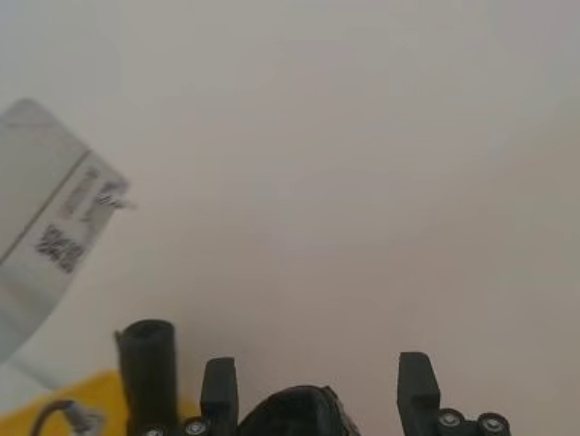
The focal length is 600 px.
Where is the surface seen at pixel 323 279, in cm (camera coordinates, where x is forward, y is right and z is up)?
(42.6, 2.4, -4.4)

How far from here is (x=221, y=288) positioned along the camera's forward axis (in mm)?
494

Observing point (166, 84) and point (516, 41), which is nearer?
point (516, 41)

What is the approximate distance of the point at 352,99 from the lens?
1.265 feet

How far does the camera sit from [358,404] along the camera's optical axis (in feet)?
1.402

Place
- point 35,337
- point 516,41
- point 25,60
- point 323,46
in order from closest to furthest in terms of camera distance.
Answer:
1. point 516,41
2. point 323,46
3. point 25,60
4. point 35,337

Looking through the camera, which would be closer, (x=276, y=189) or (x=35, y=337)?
(x=276, y=189)

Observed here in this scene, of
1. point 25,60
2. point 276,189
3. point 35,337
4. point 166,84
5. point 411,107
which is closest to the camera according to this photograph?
point 411,107

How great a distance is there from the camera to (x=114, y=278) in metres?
0.585

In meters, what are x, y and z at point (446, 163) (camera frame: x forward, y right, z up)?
(0.353, 0.092, 0.031)

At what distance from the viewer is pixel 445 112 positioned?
13.72 inches

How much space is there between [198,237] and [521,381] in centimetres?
27.5

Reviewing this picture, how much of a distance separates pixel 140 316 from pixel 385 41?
0.352 metres

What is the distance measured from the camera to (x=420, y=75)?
35.4 cm

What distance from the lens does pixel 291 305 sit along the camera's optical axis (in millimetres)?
449

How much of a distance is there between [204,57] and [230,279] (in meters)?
0.173

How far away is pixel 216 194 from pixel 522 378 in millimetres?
262

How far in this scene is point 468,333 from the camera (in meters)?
0.362

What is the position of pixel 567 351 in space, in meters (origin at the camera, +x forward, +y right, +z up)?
(0.327, 0.155, -0.075)

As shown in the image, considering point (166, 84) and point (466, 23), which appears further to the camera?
point (166, 84)

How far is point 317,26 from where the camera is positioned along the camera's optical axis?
393mm

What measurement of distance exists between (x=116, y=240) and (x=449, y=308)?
33.7 centimetres

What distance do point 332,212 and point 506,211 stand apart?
0.389 feet
